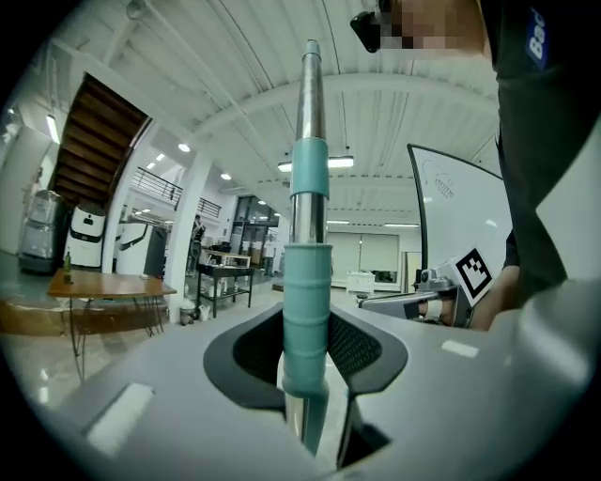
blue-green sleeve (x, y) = (307, 320)
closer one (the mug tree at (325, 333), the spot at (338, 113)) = not in frame
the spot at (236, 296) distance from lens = 10 ft
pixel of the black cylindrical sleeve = black cylindrical sleeve not found
